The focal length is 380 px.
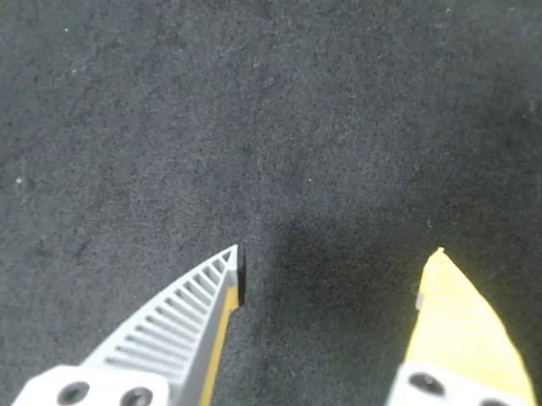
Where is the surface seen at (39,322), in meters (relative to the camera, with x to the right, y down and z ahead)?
(-0.088, 0.049, 0.152)

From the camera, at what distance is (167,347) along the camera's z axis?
8.4 centimetres

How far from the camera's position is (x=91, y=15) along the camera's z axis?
0.154 meters

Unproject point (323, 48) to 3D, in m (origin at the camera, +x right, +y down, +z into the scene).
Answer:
(0.024, -0.057, 0.148)

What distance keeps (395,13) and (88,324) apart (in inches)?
6.63

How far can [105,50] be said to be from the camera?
0.153 metres

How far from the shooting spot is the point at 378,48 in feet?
0.482

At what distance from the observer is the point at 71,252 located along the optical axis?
152mm

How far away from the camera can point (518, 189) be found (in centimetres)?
14.3

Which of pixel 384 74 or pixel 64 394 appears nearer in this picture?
pixel 64 394

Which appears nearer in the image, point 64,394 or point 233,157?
point 64,394

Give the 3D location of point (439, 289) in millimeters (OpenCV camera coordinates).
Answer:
(48, 25, 105)

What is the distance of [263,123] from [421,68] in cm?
6.3

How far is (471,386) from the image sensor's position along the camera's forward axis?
6.6 centimetres

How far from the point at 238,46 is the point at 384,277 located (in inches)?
4.12

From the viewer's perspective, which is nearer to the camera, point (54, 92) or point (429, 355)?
point (429, 355)

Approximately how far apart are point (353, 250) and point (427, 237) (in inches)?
1.08

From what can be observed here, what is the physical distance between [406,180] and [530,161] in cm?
4.5

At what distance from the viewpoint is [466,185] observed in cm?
14.4

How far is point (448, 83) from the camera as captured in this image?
14.5 centimetres

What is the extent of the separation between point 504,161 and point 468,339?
0.086 meters
